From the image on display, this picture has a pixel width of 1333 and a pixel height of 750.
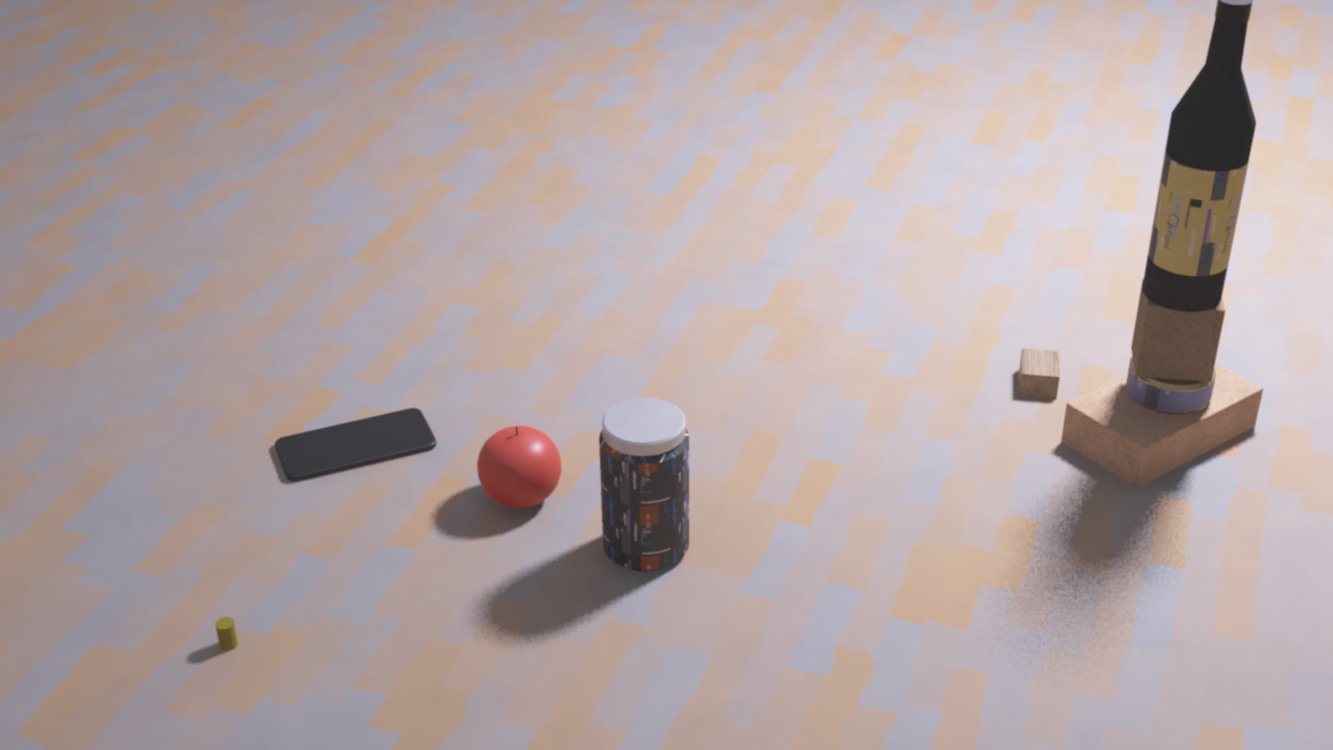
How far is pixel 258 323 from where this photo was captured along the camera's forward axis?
1.943 m

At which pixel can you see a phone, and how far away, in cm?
(354, 444), 172.1 cm

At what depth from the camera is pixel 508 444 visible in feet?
5.270

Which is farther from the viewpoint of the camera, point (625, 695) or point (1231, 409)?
point (1231, 409)

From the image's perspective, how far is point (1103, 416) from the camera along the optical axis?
1683 mm

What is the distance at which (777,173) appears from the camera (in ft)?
7.421

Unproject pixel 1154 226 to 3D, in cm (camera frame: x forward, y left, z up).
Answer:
(161.3, -46.9, 14.3)

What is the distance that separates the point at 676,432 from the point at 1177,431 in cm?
52.4

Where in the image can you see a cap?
(227,633)

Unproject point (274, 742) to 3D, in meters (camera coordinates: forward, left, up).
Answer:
(1.379, 0.322, -0.302)

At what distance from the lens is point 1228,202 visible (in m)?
1.562

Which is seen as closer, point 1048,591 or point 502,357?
point 1048,591

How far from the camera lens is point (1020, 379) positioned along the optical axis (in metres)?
1.808

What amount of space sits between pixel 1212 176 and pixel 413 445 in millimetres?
822

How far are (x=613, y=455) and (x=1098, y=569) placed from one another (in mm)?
465

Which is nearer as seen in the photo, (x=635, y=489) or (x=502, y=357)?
(x=635, y=489)

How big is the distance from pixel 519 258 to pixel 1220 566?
3.021ft

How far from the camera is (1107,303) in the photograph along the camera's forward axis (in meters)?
1.966

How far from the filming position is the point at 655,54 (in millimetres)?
2619
